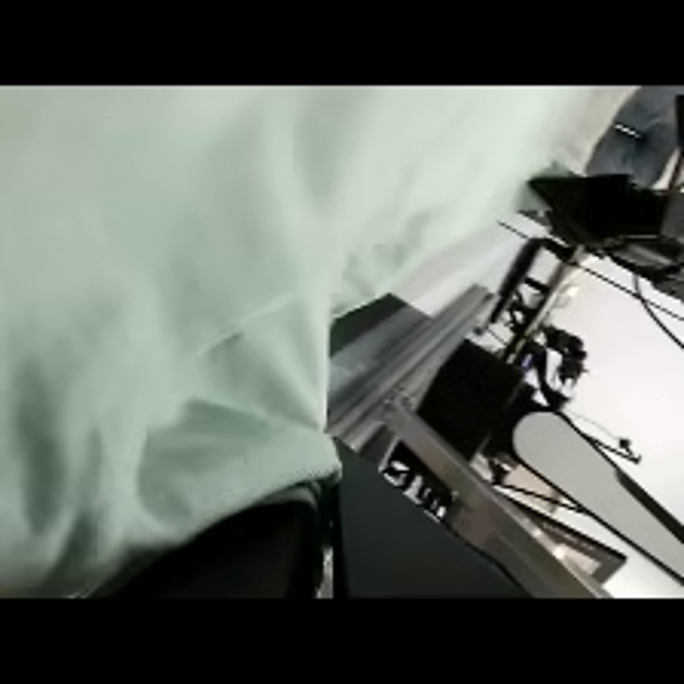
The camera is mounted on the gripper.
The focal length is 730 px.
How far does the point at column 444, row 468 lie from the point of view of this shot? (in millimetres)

It's about 527 mm away.

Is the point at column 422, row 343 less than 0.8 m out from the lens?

Yep

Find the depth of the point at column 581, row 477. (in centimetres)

Roughly 64.9 cm from the viewpoint.

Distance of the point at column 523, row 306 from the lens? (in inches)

Depth: 112.4 in.

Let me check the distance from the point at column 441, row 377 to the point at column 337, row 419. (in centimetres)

roughly 22.1 cm

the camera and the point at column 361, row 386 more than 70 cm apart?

Nope

